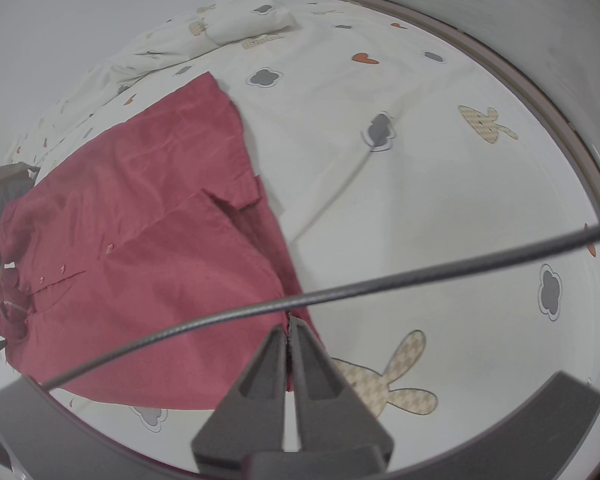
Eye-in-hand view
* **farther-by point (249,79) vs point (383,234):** 3.1 inches
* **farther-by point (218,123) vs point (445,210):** 1.6 inches
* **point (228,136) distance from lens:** 6.1 inches
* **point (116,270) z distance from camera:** 5.2 inches
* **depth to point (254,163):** 6.0 inches
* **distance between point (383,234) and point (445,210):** 2.2 inches
